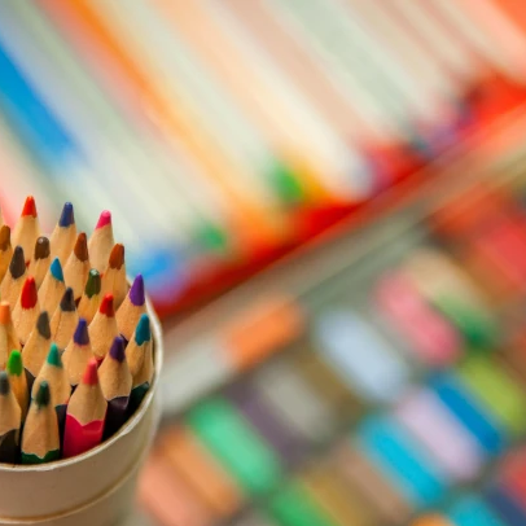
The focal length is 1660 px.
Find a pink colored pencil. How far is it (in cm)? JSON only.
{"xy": [84, 413], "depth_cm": 34.2}
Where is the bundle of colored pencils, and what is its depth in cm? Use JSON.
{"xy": [27, 338], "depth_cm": 34.9}
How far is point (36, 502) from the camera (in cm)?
35.6
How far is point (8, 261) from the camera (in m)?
0.359
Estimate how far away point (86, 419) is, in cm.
34.3
